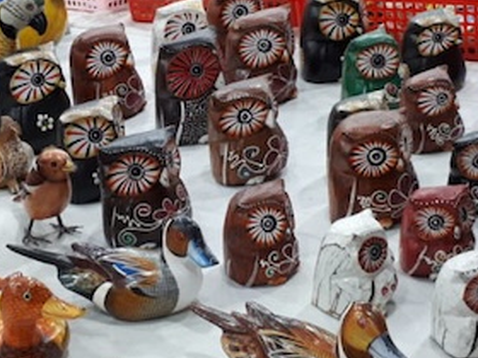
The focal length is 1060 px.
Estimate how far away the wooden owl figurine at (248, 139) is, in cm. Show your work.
Edge pixels: (247, 79), (247, 185)
Physical size ≈ 10.1 cm
Size in pixels = 185 - 79 = 106 px
Depth = focal length · physical size / size in pixels = 1060 · 10.1 / 106 = 101.0 cm
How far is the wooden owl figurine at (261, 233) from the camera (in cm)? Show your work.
Edge pixels: (261, 182), (261, 287)
Physical size ≈ 9.5 cm
Size in pixels = 287 - 182 = 105 px
Depth = focal length · physical size / size in pixels = 1060 · 9.5 / 105 = 95.9 cm
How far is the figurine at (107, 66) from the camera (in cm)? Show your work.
Edge pixels: (122, 27), (123, 116)
Physical size ≈ 10.7 cm
Size in pixels = √((123 - 122)² + (116 - 27)²) = 89 px
Depth = focal length · physical size / size in pixels = 1060 · 10.7 / 89 = 127.4 cm
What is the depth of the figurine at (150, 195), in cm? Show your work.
Edge pixels: (150, 130), (150, 248)
Physical size ≈ 9.9 cm
Size in pixels = 248 - 130 = 118 px
Depth = focal length · physical size / size in pixels = 1060 · 9.9 / 118 = 88.9 cm
